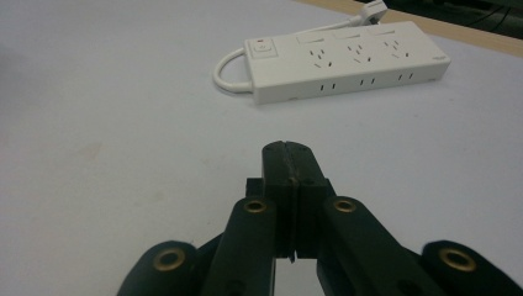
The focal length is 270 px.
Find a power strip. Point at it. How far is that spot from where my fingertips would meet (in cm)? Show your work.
Where the fingertips would meet: pixel (282, 163), depth ~ 11.2 cm
Power strip: pixel (347, 59), depth ~ 28.5 cm
Ahead = object depth - fingertip depth = 28.5 - 11.2 = 17.3 cm
Right of the fingertips ~ 8.3 cm
Down from the fingertips ~ -10.0 cm
Straight-line distance = sqrt(ahead**2 + right**2 + down**2) = sqrt(17.3**2 + 8.3**2 + (-10.0)**2) = 21.6 cm
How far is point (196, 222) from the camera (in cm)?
20.5
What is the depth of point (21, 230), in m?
0.20
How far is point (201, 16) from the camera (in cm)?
39.7
